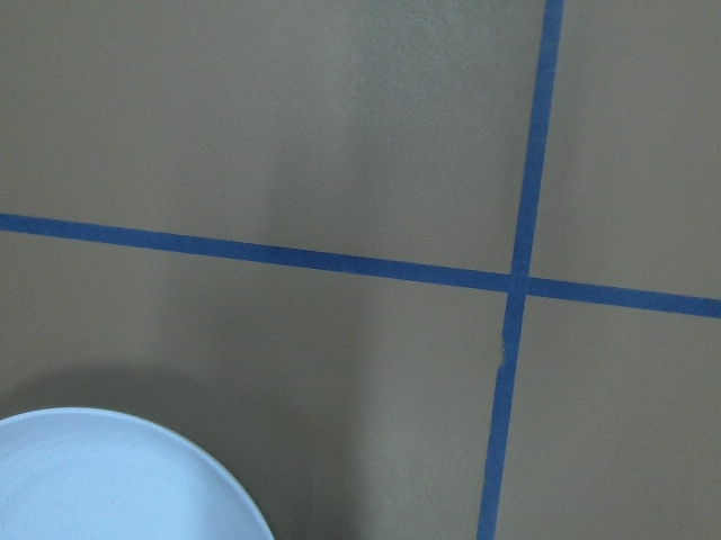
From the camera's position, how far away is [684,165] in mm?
277

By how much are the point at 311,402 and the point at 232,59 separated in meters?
0.195

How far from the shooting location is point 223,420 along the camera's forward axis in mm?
291

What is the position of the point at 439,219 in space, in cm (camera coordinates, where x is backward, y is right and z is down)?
(-28.4, 4.2, -2.6)

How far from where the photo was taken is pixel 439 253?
0.284 metres

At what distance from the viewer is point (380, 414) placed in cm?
28.6

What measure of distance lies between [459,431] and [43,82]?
304 mm

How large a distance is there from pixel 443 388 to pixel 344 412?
0.056 meters

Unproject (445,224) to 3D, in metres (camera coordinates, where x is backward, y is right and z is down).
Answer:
(-0.284, 0.046, -0.024)

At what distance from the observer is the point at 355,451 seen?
287 mm

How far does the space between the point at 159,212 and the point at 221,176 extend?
4.0cm

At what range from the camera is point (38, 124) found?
294mm

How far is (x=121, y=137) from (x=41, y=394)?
0.153 m

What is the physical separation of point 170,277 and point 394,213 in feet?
0.426

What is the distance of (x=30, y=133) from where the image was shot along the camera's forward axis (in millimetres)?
294

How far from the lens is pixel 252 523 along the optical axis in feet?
0.887

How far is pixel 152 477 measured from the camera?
0.935ft

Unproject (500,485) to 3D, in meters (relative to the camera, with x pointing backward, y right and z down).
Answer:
(-0.284, 0.076, 0.118)
